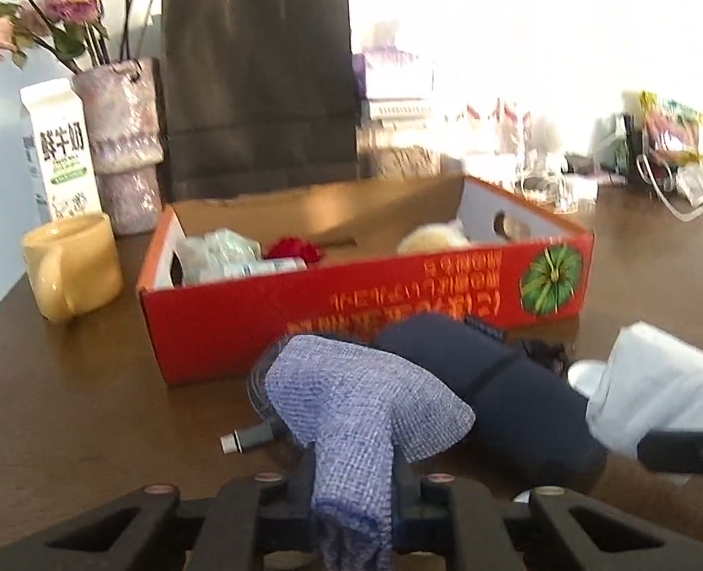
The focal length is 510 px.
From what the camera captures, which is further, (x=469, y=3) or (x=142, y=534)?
(x=469, y=3)

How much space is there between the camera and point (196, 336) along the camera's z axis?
0.304 metres

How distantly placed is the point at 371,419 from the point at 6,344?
0.413 m

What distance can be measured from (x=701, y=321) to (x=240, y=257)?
1.332 feet

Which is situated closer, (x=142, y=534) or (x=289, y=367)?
(x=142, y=534)

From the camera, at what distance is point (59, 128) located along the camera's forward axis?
0.528 m

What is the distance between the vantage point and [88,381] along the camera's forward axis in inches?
12.82

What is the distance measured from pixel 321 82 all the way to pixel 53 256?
0.410m

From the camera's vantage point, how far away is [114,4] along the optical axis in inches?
23.26

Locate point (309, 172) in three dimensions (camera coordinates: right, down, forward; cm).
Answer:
(-5.7, -15.4, 67.7)

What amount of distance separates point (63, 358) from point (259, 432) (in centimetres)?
22.4

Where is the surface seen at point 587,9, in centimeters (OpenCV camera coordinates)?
(43.4, -52.8, 77.0)

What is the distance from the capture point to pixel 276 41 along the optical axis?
60.8cm

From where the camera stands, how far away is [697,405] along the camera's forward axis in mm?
169

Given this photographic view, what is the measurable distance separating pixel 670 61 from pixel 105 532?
117.6 centimetres

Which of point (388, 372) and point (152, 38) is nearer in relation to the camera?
point (388, 372)

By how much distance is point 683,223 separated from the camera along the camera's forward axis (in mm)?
624

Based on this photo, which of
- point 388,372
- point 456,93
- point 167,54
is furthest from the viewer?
point 456,93

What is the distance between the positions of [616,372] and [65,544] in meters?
0.215

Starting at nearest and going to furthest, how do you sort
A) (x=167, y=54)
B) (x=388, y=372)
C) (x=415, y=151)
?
(x=388, y=372)
(x=167, y=54)
(x=415, y=151)

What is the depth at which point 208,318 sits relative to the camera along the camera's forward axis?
301 millimetres

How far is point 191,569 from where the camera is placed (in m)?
0.062

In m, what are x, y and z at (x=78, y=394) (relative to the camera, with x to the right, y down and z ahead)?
(-0.192, 0.073, 0.311)
